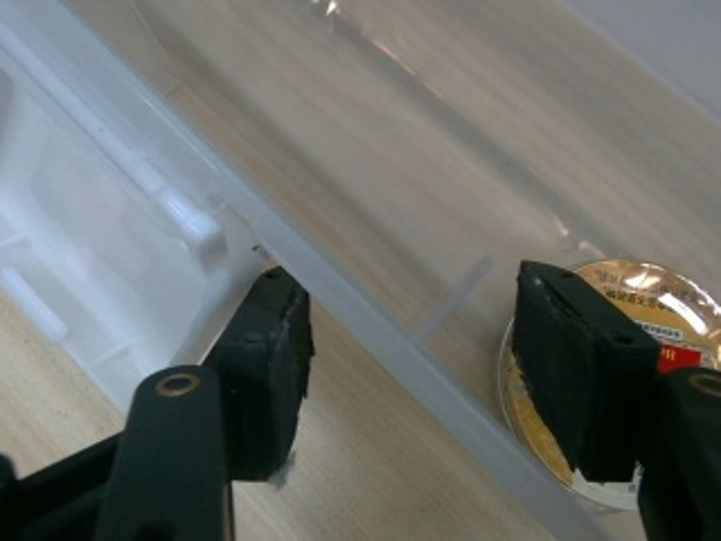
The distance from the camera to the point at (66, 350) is 16.2 cm.
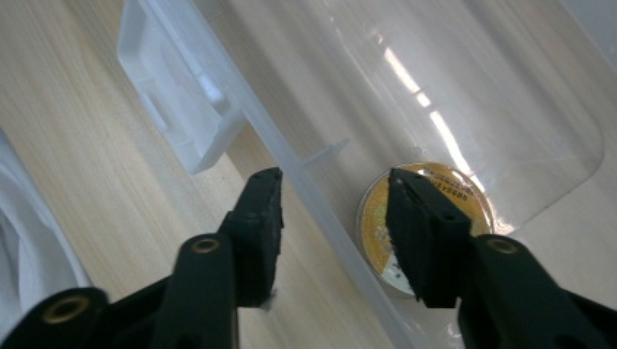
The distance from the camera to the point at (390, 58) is 20.0 cm.
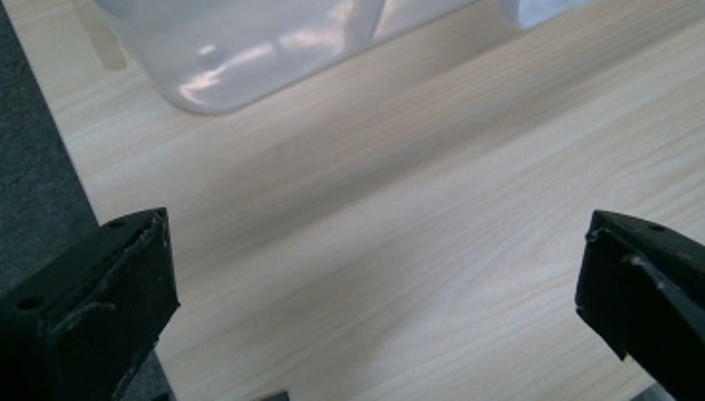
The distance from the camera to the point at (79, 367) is 6.1 cm.
